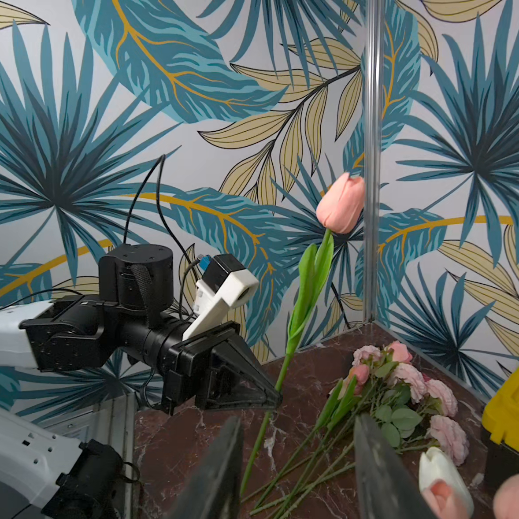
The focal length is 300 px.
[request] Estimate how much forward motion is left before the fingertips draw even with the pink tulip at (341,206). Report lengths in mm.
[reply] Around 159 mm.
[request] What's the along-axis gap between the gripper tips and the white tulip at (438,467)? Report lengths in mm.
[reply] Around 76 mm.
[request] Relative to my gripper, is the white tulip at (438,467) on the left or the right?
[reply] Right.
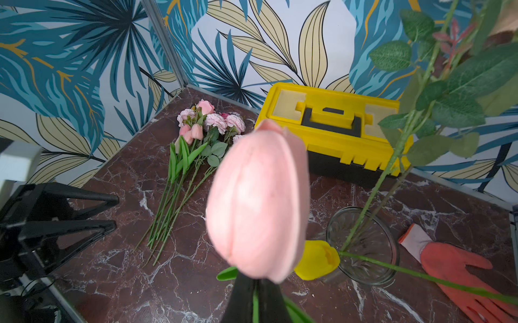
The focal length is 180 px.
[request] Estimate how much forward motion is left before the fingertips draw even with the vase at (375,243). Report lengths in mm.
[reply] Around 139 mm.
[request] What's the along-axis gap between the gripper tips and the yellow tulip at (319,263)? Report lengths in mm.
[reply] Around 46 mm.
[request] Relative to my gripper, is the yellow tulip at (319,263) on the left or the right?
[reply] Right.
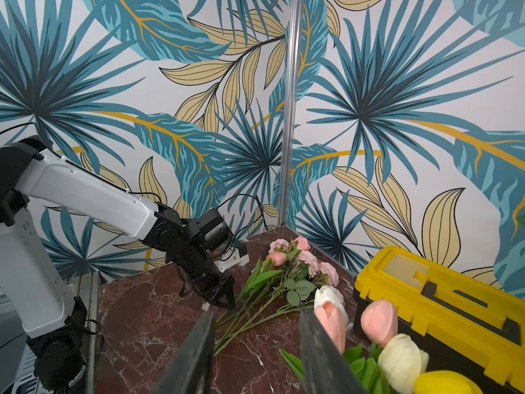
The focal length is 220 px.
[request] Estimate how much forward motion is left before the fingertips draw even with the pink tulip at (378,319). Report lengths in mm.
[reply] Around 89 mm.
[request] What's the along-axis gap between the gripper tips and the white tulip at (403,361)? Report lengths in mm.
[reply] Around 54 mm.
[request] Relative to my gripper, is the pink tulip at (378,319) on the left or the right?
[reply] Right.
